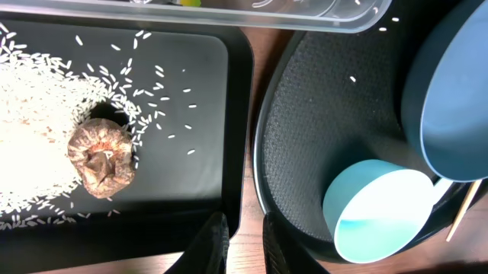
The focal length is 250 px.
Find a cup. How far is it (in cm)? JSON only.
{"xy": [382, 195], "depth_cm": 28.5}
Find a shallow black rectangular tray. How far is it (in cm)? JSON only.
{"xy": [166, 205], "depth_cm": 24.0}
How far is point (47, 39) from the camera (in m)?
0.163
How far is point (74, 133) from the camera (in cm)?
17.5
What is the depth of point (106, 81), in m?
0.182
